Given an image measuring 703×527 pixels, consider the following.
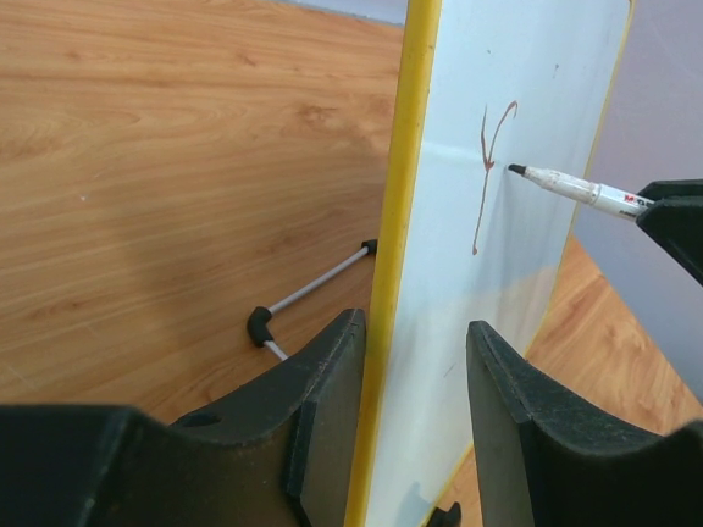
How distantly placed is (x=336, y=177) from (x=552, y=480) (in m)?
0.408

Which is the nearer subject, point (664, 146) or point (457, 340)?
point (457, 340)

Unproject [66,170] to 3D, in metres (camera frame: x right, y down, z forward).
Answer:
(-0.152, -0.050, 0.301)

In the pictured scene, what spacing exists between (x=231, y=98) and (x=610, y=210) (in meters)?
0.319

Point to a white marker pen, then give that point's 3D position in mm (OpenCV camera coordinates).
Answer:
[571, 187], at (84, -29, 193)

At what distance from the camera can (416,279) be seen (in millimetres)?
145

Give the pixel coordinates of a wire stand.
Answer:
(308, 287)

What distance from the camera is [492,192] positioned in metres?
0.183

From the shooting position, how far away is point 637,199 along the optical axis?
0.186 metres

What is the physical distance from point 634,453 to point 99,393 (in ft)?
0.823

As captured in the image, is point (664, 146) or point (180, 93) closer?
point (180, 93)

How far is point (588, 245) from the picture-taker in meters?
0.776

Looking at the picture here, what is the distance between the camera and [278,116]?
0.447 metres

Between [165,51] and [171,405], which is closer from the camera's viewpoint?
[171,405]

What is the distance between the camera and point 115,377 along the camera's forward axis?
0.256m

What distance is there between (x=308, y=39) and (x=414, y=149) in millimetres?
481

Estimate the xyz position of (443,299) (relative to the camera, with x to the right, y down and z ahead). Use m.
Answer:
(0.031, 0.012, 0.172)

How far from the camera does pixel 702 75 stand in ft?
2.058

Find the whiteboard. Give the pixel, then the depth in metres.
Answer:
[524,87], 0.179 metres

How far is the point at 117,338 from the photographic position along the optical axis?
26.6 cm
